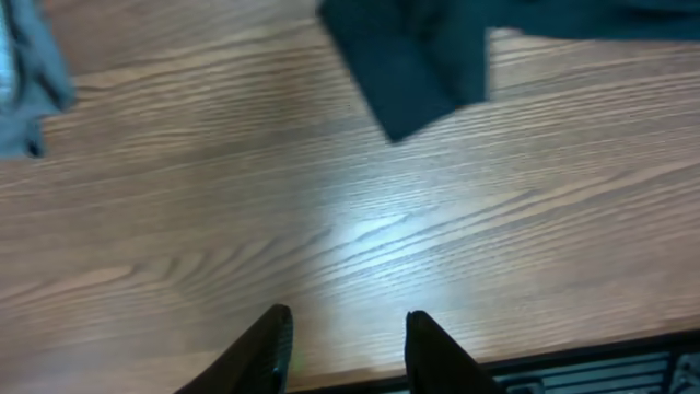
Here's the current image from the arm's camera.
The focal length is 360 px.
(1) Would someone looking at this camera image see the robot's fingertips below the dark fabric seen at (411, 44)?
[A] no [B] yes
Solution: B
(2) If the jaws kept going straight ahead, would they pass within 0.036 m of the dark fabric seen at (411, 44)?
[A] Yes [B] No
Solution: B
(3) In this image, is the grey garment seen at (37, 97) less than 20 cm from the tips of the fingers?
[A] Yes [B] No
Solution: B
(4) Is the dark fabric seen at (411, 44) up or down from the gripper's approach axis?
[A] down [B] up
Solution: B
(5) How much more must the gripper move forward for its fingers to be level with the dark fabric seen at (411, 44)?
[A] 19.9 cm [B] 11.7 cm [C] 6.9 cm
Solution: A
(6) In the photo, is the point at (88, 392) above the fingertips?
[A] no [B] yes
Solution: A
